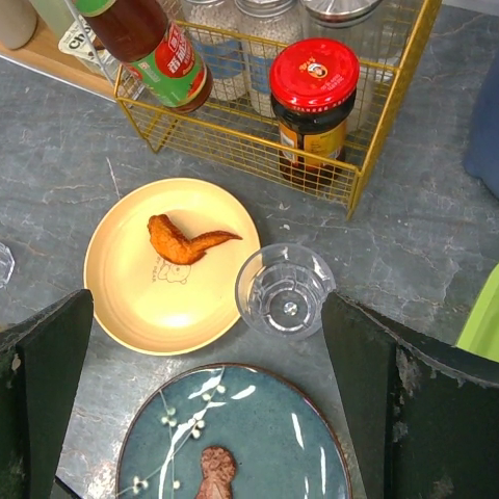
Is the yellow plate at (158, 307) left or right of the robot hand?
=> left
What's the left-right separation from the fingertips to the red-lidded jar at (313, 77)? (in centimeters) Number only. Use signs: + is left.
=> -8.0
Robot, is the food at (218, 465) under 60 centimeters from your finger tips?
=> yep
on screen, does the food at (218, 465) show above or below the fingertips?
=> below
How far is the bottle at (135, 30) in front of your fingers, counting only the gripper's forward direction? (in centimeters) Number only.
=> 21.9
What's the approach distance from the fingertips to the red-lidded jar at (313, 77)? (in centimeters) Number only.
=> 20.6
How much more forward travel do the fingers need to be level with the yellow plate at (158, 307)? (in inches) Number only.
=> 6.2
